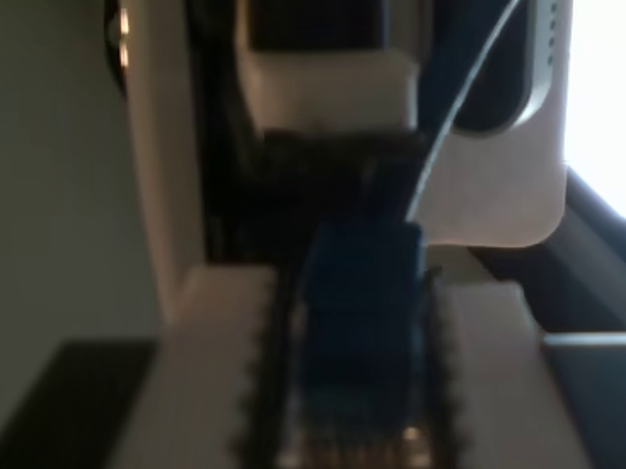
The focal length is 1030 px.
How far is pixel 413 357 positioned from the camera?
0.351 feet

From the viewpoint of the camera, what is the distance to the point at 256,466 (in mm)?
76

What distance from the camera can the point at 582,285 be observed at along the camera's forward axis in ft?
8.80

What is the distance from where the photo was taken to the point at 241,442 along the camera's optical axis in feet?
0.28

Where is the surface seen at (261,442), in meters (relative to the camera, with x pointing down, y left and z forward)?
(0.016, 0.004, 0.077)

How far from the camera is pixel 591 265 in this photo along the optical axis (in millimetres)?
2678

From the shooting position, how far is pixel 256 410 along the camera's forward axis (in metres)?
0.09

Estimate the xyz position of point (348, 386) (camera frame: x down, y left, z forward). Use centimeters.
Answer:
(1.5, -0.4, 10.2)

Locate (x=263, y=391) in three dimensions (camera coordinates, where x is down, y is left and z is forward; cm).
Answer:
(1.4, 0.4, 9.2)

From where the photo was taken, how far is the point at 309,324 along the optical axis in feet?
0.36

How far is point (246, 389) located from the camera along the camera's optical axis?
0.300 feet

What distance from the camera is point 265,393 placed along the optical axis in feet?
0.30
